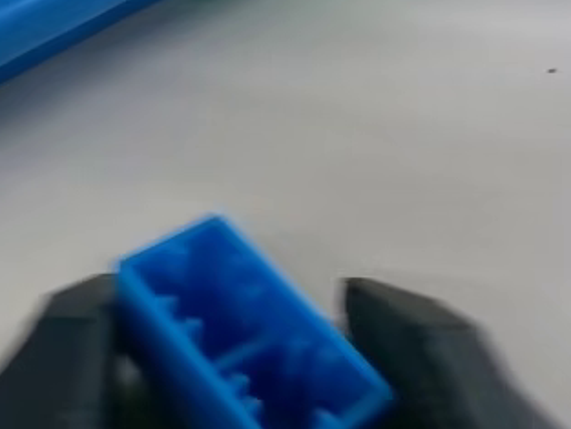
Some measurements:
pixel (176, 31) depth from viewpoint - 16.7cm
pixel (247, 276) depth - 9.4cm
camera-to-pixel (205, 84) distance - 15.4cm
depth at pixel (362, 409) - 8.0cm
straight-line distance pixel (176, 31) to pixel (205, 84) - 2.2cm
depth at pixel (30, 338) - 7.9cm
